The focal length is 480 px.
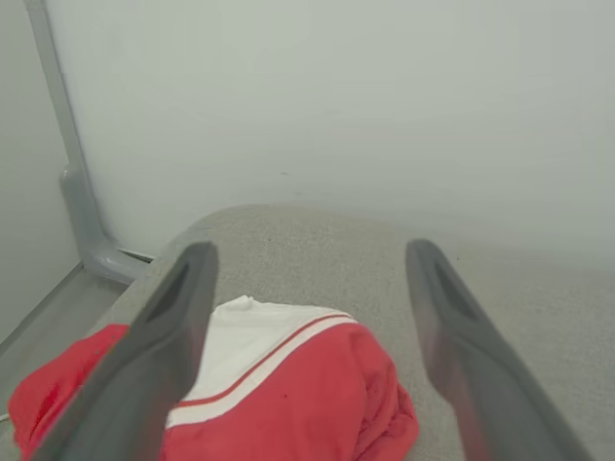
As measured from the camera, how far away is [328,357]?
0.237 metres

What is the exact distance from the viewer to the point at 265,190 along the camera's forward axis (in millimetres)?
689

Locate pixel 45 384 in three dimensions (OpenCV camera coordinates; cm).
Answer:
(-14.7, 8.6, 27.1)

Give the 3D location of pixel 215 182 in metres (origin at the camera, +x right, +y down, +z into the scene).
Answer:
(-0.137, -0.072, 0.716)

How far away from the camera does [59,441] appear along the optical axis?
62mm

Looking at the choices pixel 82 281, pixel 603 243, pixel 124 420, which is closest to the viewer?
pixel 124 420

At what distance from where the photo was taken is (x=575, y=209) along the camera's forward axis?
53.7 cm

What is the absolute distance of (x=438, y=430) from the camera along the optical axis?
10.97 inches

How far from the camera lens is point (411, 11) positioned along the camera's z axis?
1.591 ft

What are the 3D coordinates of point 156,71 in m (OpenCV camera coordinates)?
(-0.203, -0.214, 0.643)

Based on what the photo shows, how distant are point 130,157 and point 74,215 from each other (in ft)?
0.461

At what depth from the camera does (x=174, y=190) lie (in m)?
0.757

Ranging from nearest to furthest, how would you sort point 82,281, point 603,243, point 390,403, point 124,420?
point 124,420 → point 390,403 → point 603,243 → point 82,281

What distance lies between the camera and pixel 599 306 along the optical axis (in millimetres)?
370

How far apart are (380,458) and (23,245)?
64.8cm

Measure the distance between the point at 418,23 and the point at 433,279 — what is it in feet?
1.536

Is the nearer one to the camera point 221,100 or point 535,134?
point 535,134

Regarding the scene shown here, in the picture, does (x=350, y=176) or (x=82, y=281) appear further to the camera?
(x=82, y=281)

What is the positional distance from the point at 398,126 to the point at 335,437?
42.0 cm

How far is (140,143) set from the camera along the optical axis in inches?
28.63

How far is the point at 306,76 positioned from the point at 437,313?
524 millimetres

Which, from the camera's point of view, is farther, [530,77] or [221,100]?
[221,100]

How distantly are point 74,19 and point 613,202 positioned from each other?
71.6 centimetres
